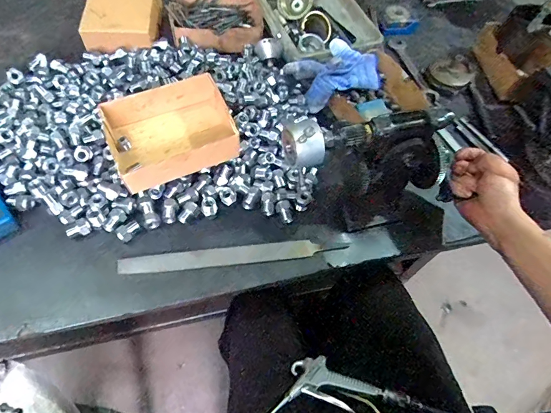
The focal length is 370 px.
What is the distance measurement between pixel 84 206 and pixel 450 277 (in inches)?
41.40

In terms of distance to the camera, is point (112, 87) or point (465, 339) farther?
point (465, 339)

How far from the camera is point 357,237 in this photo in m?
0.526

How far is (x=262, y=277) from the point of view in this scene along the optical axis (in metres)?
0.487

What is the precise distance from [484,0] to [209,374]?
3.739 ft

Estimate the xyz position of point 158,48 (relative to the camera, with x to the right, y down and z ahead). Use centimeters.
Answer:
(-21.0, -28.1, 64.2)

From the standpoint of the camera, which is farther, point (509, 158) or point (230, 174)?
point (509, 158)

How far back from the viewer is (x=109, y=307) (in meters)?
0.438

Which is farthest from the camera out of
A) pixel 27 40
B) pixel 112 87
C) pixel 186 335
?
pixel 186 335

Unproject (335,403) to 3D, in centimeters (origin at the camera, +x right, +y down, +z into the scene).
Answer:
(8.3, 27.5, 51.6)

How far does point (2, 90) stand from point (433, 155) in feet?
2.088

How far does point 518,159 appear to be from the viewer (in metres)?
0.639

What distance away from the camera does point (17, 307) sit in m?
0.428

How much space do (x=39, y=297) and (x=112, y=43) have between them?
44.1 cm

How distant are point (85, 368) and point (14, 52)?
725mm

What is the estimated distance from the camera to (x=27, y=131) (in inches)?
19.45

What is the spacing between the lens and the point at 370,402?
51.7 cm

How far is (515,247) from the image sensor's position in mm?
462

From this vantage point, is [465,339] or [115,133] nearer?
[115,133]

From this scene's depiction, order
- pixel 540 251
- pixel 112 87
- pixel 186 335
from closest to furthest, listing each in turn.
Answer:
pixel 540 251 < pixel 112 87 < pixel 186 335

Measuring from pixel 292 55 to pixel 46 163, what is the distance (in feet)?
1.446

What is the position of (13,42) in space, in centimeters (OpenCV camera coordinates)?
(-50.1, -31.4, 67.4)

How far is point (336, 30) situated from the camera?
0.706m
